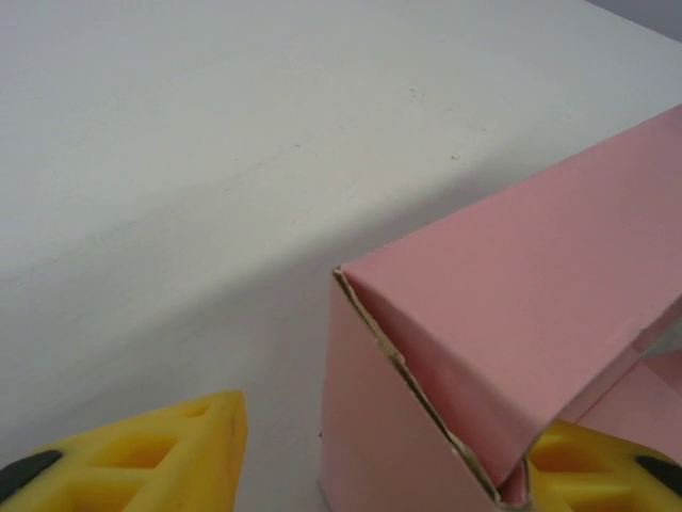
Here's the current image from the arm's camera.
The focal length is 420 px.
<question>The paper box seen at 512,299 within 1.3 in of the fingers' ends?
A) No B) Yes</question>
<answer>A</answer>
